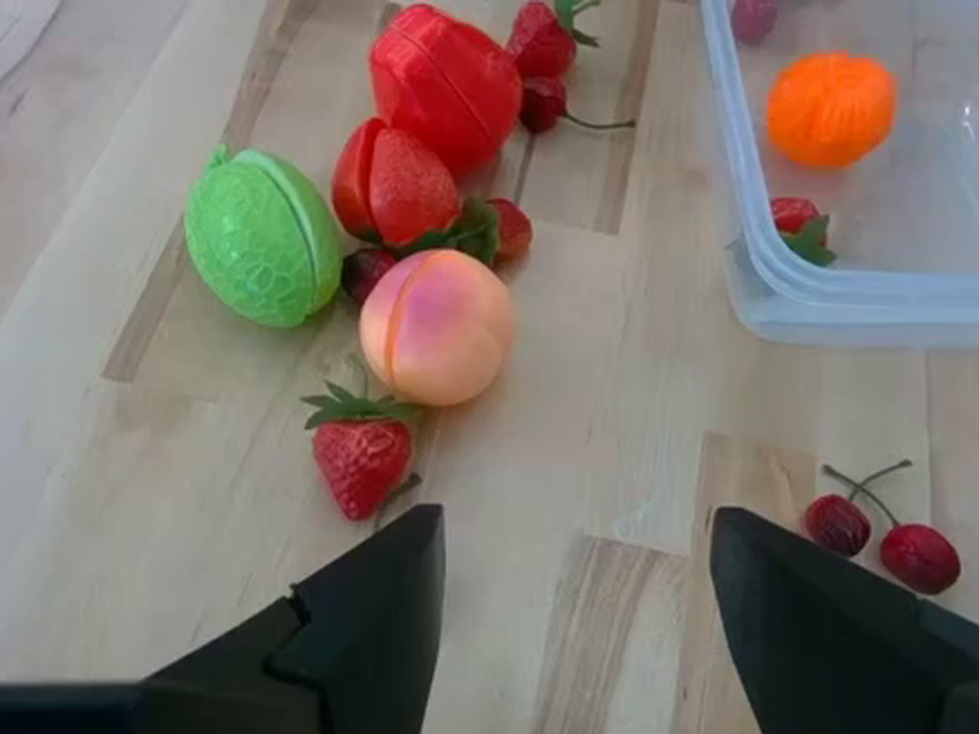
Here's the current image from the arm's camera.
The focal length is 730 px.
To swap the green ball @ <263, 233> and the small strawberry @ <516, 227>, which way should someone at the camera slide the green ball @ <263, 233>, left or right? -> right
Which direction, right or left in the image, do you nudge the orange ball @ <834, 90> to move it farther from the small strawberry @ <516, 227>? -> right
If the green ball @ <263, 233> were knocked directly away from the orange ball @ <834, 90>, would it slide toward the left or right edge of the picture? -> left
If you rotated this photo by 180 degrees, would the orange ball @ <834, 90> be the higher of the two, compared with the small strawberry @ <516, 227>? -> no
